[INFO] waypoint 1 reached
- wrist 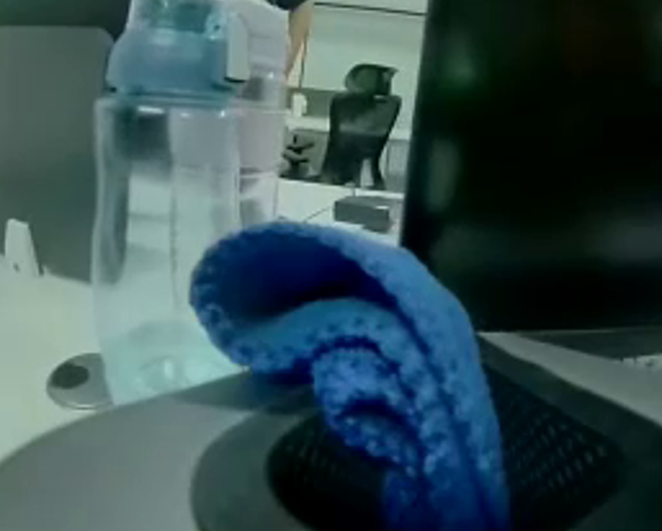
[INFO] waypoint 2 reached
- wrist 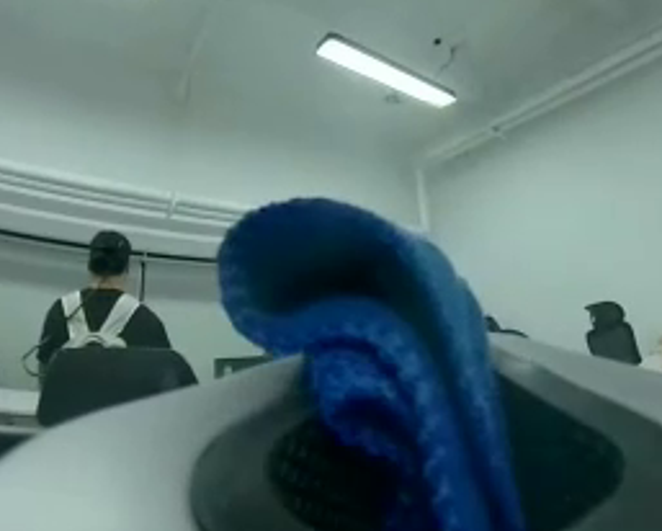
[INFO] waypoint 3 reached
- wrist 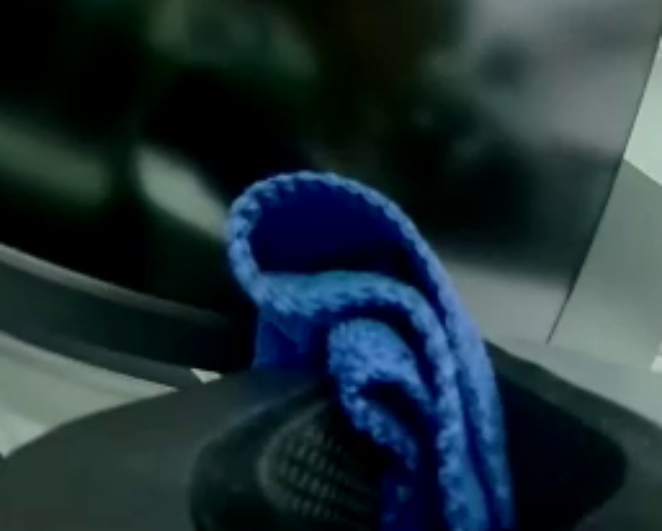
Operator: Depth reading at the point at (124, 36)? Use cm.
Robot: About 8.1cm
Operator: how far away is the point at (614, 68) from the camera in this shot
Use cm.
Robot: About 12.4cm
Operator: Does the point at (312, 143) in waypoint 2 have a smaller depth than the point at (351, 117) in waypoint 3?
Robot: No
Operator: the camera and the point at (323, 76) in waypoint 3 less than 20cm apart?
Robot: Yes
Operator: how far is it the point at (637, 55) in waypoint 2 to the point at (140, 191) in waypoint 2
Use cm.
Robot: About 369.3cm
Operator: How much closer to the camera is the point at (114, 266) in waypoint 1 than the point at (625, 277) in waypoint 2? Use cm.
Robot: 227.6cm
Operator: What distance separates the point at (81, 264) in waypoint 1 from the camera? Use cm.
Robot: About 38.6cm
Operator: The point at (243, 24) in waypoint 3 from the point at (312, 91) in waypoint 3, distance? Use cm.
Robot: About 2.5cm
